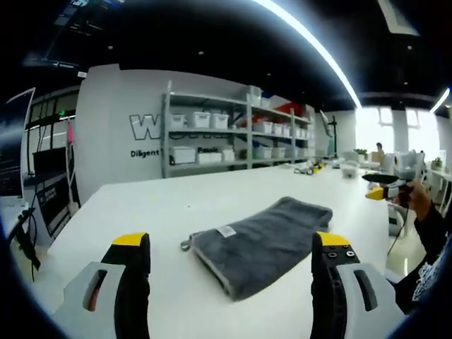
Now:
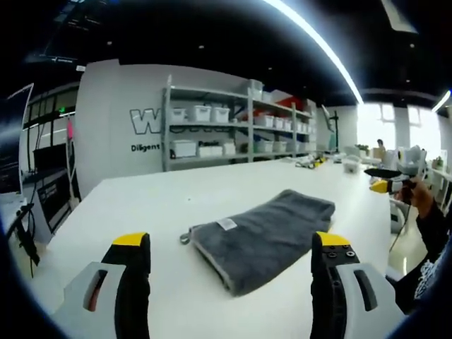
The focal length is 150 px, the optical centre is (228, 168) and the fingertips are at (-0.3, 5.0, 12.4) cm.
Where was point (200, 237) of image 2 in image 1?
[201, 244]
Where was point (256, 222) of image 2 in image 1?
[255, 229]
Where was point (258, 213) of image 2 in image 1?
[256, 220]
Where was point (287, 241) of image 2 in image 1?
[286, 248]
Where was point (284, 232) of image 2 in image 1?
[283, 239]
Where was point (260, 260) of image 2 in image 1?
[259, 266]
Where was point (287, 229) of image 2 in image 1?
[285, 235]
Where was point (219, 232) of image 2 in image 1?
[219, 239]
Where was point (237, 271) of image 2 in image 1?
[237, 277]
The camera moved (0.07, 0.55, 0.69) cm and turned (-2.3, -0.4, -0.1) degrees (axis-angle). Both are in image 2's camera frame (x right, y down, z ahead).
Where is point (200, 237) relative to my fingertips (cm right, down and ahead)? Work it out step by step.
Same point in image 1: (201, 244)
Lens distortion: small
Without the rotation = (201, 244) rotated by (2.3, 0.4, 0.1) degrees = (202, 236)
Parallax in x = 202 - 200 = 2 px, too small to triangulate
Depth by eye: about 25.9 cm
Right of the camera: about -5.2 cm
Down from the camera: about 13.0 cm
From the fingertips = (right, down, depth) - fingertips = (-5.2, 13.0, 25.9) - (-0.3, 5.0, 12.4) = (-4.9, 8.0, 13.5) cm
If I closed now, would that point be between the fingertips? no
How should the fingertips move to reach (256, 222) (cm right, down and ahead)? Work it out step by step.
Same point in image 1: (255, 229)
Lens distortion: small
Without the rotation = (255, 229) rotated by (2.3, 0.4, 0.1) degrees = (256, 222)
Parallax in x = 256 - 256 = 0 px, too small to triangulate
Depth by eye: about 31.0 cm
Right of the camera: about 6.2 cm
Down from the camera: about 11.8 cm
From the fingertips = (right, down, depth) - fingertips = (6.2, 11.8, 31.0) - (-0.3, 5.0, 12.4) = (6.5, 6.8, 18.6) cm
If I closed now, would that point be between the fingertips? no
